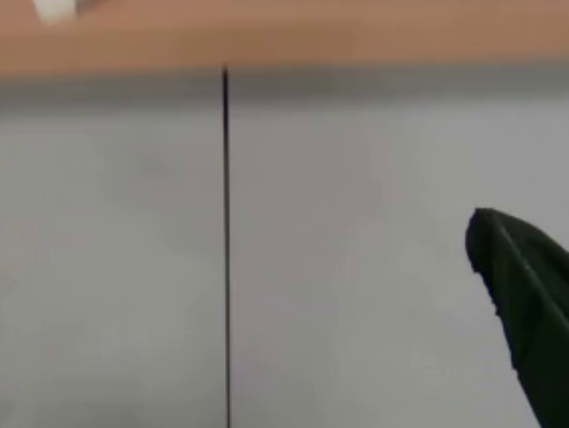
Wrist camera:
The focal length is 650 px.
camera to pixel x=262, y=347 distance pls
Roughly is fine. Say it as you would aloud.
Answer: seventeen inches
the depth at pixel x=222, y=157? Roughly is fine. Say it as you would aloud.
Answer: thirteen inches
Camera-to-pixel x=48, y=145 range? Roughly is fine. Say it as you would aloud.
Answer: twelve inches
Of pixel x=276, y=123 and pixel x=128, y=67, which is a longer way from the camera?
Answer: pixel x=276, y=123
